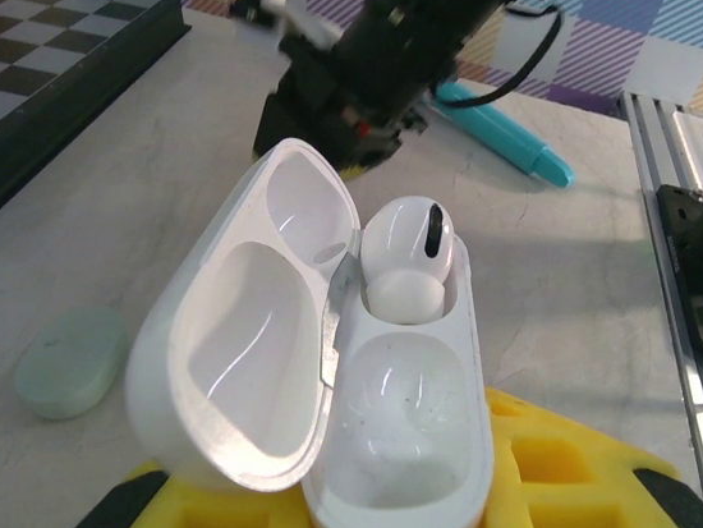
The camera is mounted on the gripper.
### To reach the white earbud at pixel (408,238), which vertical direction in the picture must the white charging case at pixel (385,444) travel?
up

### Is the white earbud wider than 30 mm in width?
no

